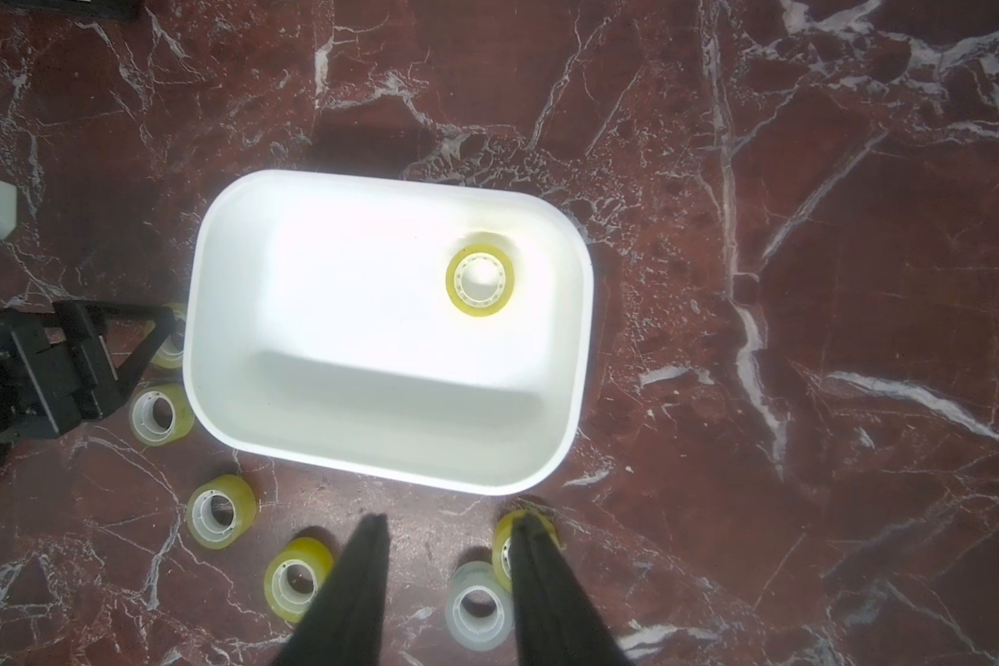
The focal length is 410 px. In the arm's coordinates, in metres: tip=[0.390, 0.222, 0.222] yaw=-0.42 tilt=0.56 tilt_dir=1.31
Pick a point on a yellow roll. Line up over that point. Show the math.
Yellow roll: pixel (306, 553)
Going straight down, the gripper lands at: (475, 403)
Error right in the picture ~ -0.123 m
Error up in the picture ~ -0.105 m
Picture right, in the arm's axes = (cos(yaw), sin(yaw)) = (cos(-0.42), sin(-0.42)) = (0.913, -0.408)
Picture up, in the arm's axes = (-sin(yaw), cos(yaw)) = (0.408, 0.913)
Move = error right * picture right + error up * picture up = -0.123 * (0.913, -0.408) + (-0.105) * (0.408, 0.913) = (-0.155, -0.046) m
New position = tip + move = (0.390, 0.222) + (-0.155, -0.046) = (0.235, 0.176) m
Length of the move = sqrt((-0.155)**2 + (-0.046)**2) = 0.162 m
Lined up already (within 0.02 m)? 0.162 >= 0.02, so no
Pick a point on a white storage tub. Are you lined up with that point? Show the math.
White storage tub: pixel (342, 370)
Going straight down, the gripper lands at: (475, 403)
Error right in the picture ~ -0.101 m
Error up in the picture ~ 0.020 m
Picture right, in the arm's axes = (cos(yaw), sin(yaw)) = (cos(-0.42), sin(-0.42)) = (0.913, -0.408)
Picture up, in the arm's axes = (-sin(yaw), cos(yaw)) = (0.408, 0.913)
Move = error right * picture right + error up * picture up = -0.101 * (0.913, -0.408) + 0.020 * (0.408, 0.913) = (-0.084, 0.059) m
New position = tip + move = (0.390, 0.222) + (-0.084, 0.059) = (0.306, 0.281) m
Length of the move = sqrt((-0.084)**2 + 0.059**2) = 0.103 m
Lined up (within 0.02 m)? 0.103 >= 0.02, so no
